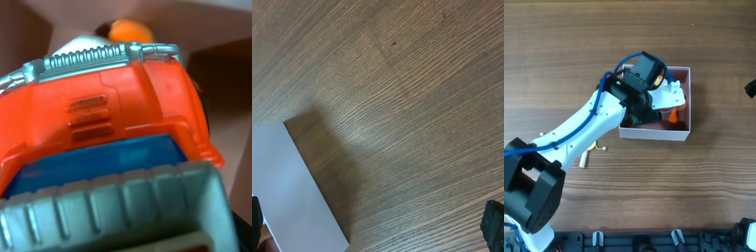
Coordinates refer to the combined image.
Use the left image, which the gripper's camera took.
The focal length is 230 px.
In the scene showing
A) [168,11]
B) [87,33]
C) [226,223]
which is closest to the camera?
[226,223]

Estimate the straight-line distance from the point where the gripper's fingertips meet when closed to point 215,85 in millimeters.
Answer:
125

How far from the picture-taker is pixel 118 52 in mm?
87

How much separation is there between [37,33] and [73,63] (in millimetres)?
129

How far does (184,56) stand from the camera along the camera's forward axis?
0.592 ft

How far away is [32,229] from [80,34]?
17.8 centimetres

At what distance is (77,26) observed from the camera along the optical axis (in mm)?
184

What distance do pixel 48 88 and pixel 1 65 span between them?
110 mm

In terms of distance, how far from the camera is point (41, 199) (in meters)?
0.054

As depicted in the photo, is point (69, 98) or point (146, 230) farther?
point (69, 98)

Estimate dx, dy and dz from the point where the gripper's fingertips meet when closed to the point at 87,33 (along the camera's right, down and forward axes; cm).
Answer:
(-3.4, -11.3, 9.9)

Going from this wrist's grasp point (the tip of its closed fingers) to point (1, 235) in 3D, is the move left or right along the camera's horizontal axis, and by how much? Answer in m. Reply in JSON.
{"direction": "left", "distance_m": 0.030}

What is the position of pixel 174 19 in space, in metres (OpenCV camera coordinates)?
(0.028, -0.062, 0.132)

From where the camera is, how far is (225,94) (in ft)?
0.574

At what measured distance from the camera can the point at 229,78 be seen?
0.174 m

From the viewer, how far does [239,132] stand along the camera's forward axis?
0.568ft

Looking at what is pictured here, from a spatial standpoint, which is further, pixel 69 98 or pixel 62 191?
pixel 69 98

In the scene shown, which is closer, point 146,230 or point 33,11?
point 146,230

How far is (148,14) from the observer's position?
0.440 ft

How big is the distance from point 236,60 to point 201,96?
3.6 cm

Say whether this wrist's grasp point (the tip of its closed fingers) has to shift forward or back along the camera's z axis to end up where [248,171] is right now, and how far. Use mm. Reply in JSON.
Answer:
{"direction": "forward", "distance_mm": 70}

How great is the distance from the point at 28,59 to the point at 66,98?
13.5 cm

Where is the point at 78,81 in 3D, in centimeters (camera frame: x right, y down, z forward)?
(-1.7, -1.6, 8.0)

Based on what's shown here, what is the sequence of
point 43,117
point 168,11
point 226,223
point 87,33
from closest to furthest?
point 226,223
point 43,117
point 168,11
point 87,33

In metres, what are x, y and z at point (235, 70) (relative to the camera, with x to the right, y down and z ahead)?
(0.084, -0.043, 0.173)

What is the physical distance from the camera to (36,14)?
0.589ft
